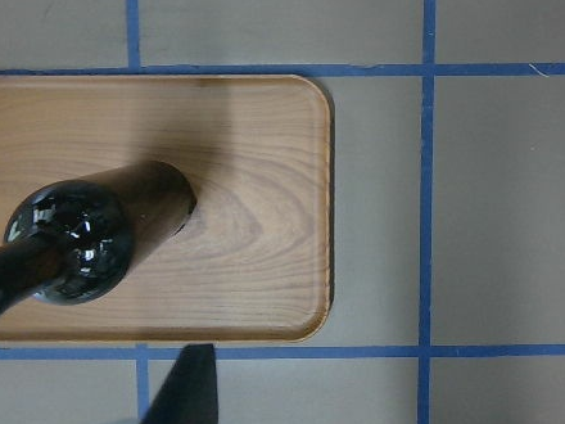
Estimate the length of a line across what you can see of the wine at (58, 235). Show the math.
True size: about 7.0 cm
Opposite edges: (46, 186), (75, 303)
Apparent size = sqrt((75 - 46)^2 + (303 - 186)^2) = 121 px
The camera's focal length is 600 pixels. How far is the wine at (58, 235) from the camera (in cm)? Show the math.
Depth = focal length * true size / apparent size = 600 * 7.0 / 121 = 34.7 cm
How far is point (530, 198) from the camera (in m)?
0.502
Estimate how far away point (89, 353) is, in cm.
51.2
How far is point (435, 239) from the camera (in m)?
0.505
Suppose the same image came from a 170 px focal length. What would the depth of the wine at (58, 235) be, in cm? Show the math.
Depth = focal length * true size / apparent size = 170 * 7.0 / 121 = 9.8 cm
